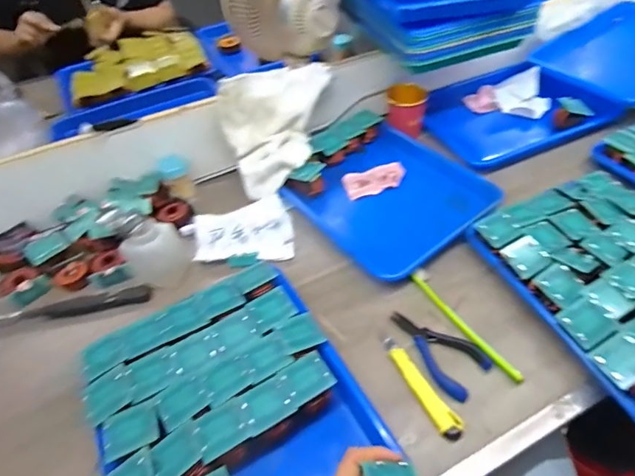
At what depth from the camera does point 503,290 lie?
534mm

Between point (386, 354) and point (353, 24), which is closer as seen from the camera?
point (386, 354)

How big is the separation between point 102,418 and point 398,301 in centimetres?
35.2

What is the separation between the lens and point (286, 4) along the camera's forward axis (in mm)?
717

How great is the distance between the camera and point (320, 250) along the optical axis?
24.51 inches

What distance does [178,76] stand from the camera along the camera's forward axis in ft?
3.317

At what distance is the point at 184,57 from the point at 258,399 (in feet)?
3.040

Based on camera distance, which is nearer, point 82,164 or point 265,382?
point 265,382

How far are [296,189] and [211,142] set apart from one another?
30.2 cm

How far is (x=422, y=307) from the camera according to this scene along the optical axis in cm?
52.7

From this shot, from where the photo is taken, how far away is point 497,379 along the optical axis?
451 mm

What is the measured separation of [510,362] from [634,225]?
25.6cm

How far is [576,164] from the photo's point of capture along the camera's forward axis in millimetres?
696

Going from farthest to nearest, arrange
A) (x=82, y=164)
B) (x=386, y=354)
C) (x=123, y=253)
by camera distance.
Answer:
1. (x=82, y=164)
2. (x=123, y=253)
3. (x=386, y=354)

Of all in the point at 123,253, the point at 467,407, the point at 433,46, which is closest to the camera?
the point at 467,407

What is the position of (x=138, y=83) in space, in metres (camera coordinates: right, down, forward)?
(-0.399, -0.347, 0.974)

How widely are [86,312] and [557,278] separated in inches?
24.06

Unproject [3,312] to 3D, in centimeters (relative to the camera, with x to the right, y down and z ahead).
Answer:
(-42.7, 10.2, 60.7)

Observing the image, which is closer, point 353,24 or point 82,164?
point 82,164

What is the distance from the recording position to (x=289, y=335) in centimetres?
47.1

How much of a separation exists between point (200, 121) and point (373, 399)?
67.4cm

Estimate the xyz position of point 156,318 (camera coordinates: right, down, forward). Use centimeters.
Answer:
(-18.8, 9.5, 50.9)

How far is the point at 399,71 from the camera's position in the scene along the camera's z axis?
35.33 inches
